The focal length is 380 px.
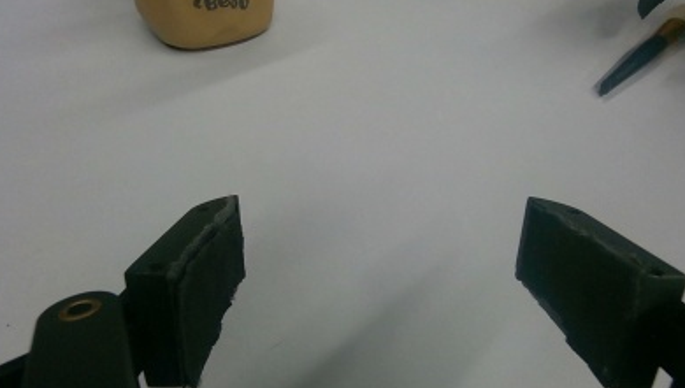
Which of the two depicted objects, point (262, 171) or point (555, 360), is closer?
point (555, 360)

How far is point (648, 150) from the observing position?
0.25 m

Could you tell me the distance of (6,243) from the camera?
0.15 meters

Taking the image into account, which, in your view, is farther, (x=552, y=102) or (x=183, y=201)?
(x=552, y=102)

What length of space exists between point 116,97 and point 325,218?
0.446ft

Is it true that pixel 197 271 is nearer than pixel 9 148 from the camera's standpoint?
Yes

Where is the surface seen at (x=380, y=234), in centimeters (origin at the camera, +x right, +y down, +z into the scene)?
(1.8, 1.9, 18.0)

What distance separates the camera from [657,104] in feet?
0.93

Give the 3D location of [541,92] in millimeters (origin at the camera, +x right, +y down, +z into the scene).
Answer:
(143, -73, 271)

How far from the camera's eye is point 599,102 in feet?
0.90

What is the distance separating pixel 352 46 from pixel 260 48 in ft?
0.21

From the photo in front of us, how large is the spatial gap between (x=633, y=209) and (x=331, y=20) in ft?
0.78

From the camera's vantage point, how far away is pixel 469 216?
7.61 inches

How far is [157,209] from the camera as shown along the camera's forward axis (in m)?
0.17

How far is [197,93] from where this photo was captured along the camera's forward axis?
0.718 ft

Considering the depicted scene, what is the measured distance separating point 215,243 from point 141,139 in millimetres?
142

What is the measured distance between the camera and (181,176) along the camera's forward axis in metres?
0.18
